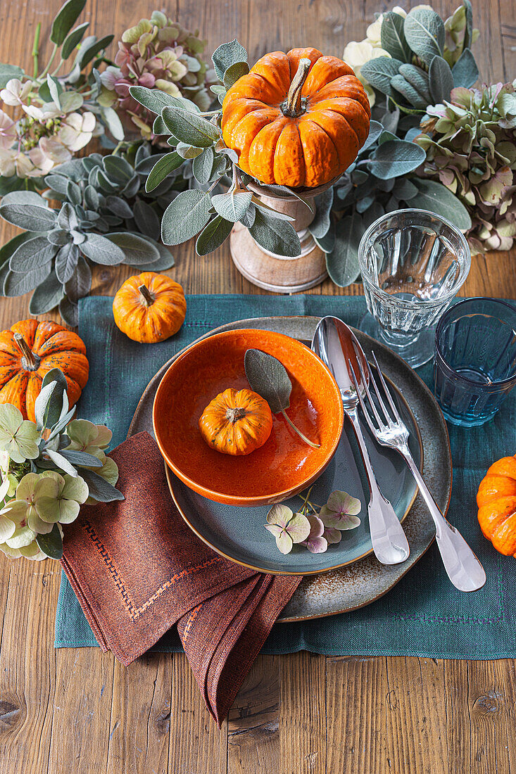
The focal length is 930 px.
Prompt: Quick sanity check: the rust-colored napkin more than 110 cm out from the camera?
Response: No

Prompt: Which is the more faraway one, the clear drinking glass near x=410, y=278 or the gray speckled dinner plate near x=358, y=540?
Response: the clear drinking glass

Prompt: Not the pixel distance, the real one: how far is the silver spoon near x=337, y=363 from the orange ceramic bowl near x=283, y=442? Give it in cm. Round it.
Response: I'd say 8 cm.

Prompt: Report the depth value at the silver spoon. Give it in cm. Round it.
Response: Its depth is about 74 cm.

